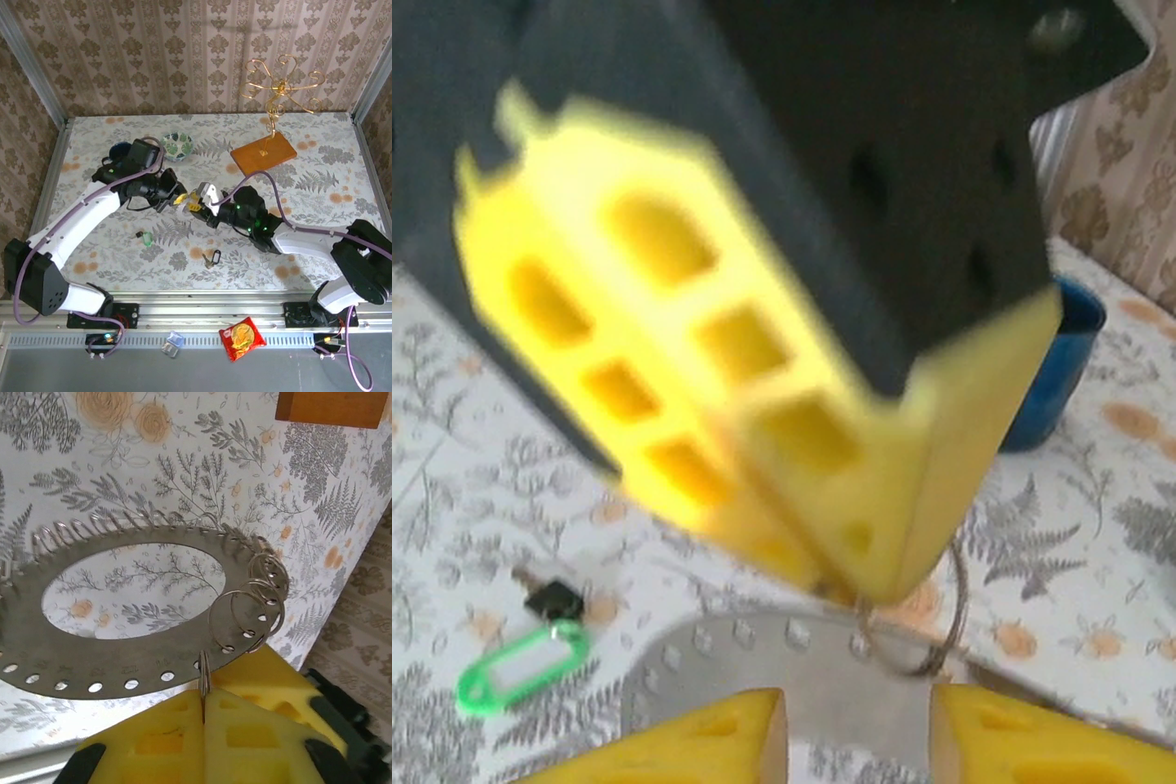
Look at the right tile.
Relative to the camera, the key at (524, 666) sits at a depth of 27.4 cm.
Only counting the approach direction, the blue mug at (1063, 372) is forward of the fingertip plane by 30.7 cm.
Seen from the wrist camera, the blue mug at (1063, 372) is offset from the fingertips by 11.8 cm to the right.
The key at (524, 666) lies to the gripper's left.
